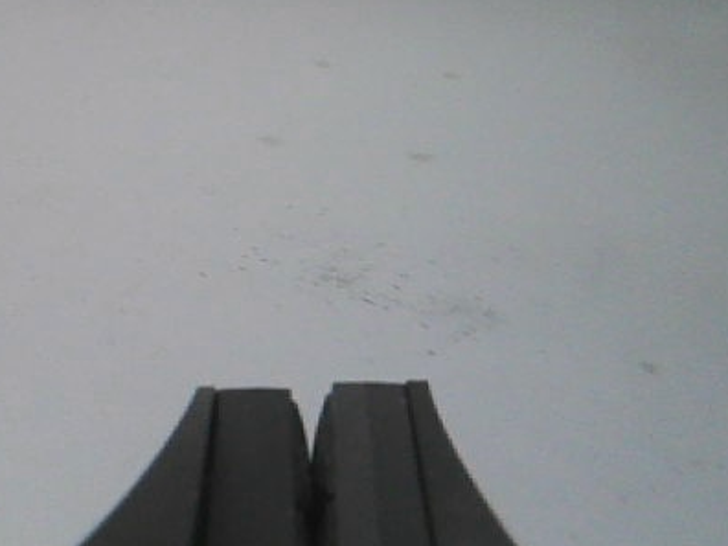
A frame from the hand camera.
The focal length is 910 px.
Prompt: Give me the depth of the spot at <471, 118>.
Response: From the lens, the spot at <471, 118> is about 214.2 cm away.

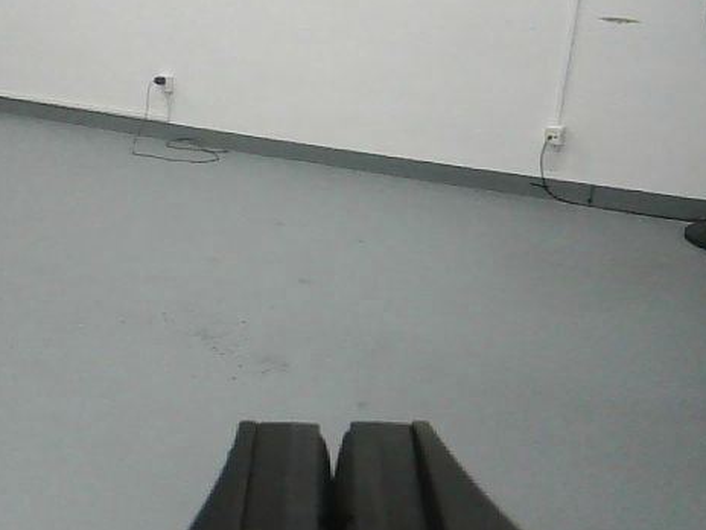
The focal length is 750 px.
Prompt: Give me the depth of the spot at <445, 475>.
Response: From the lens, the spot at <445, 475> is about 11.9 cm away.

